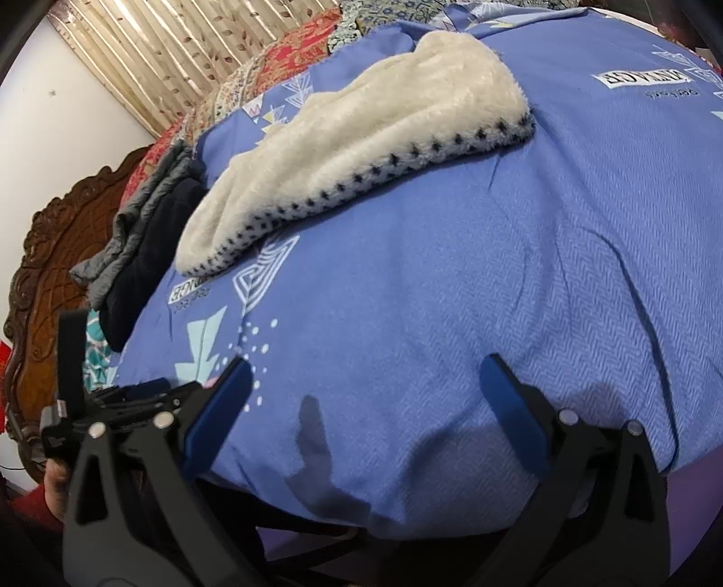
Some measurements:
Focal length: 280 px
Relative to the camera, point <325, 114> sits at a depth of 21 centimeters.
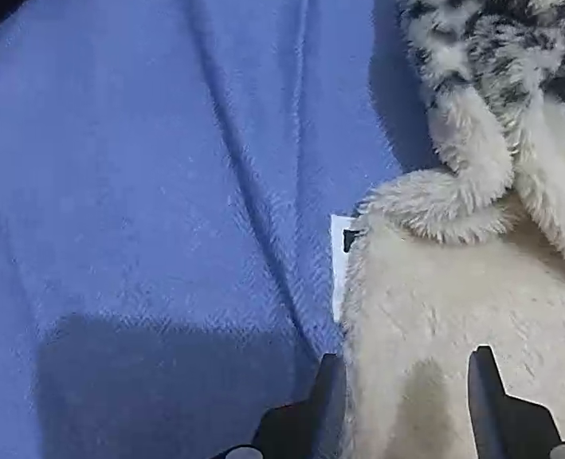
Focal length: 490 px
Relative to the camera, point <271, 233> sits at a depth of 15 centimeters.
